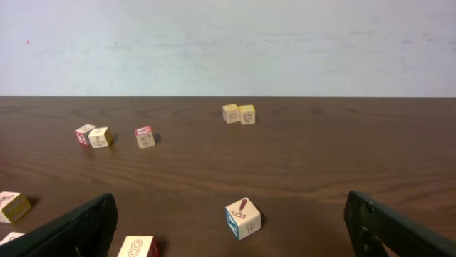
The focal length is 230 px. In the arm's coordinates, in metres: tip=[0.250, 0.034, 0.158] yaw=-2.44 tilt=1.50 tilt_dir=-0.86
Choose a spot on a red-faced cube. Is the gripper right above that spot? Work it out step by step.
Red-faced cube: pixel (83, 131)
Going straight down, the gripper lands: below the image
Offset right in the image ≈ -0.291 m
Offset up in the image ≈ 0.314 m
Image right, in the arm's axes = (cos(yaw), sin(yaw)) = (cos(-2.44), sin(-2.44)) = (-0.764, -0.645)
Image up, in the arm's axes = (-sin(yaw), cos(yaw)) = (0.645, -0.764)
Move = offset right × image right + offset up × image up = -0.291 × (-0.764, -0.645) + 0.314 × (0.645, -0.764) = (0.425, -0.052) m
New position = tip + move = (0.250, 0.034) + (0.425, -0.052) = (0.675, -0.018) m
Length of the move = √(0.425² + (-0.052)²) = 0.428 m
Lined up (within 0.02 m)? 0.428 ≥ 0.02, so no
